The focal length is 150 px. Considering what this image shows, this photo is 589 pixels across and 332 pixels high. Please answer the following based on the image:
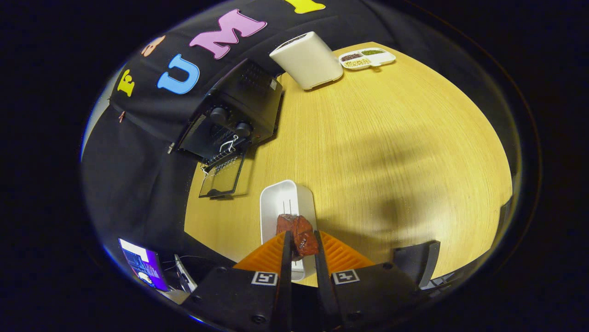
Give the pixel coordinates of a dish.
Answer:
(366,57)

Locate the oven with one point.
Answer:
(234,115)

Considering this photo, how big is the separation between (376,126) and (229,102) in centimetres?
26.1

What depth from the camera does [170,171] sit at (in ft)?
2.830

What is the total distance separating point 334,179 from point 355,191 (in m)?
0.039

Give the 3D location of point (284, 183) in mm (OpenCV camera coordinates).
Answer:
(-20, 17, 205)

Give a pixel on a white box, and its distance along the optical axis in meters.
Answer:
(307, 60), 0.233 meters

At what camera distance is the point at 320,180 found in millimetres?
230

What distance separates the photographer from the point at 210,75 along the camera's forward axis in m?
0.551

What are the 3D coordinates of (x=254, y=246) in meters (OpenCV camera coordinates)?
(-0.089, 0.169, 0.257)

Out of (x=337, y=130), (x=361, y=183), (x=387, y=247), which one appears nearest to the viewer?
(x=387, y=247)

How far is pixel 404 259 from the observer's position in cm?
10.9

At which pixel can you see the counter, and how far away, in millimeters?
(391, 152), 176 millimeters

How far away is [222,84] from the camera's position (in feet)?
0.704

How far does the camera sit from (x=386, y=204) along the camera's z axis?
0.158 m

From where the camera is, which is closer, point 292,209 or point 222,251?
point 292,209

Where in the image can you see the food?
(299, 233)

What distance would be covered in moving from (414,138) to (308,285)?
28.5cm

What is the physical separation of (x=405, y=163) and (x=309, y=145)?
0.168 m

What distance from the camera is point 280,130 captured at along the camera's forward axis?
345 millimetres

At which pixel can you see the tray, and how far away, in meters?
(283, 203), 0.223 meters

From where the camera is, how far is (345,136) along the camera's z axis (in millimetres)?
232

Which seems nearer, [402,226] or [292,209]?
[402,226]
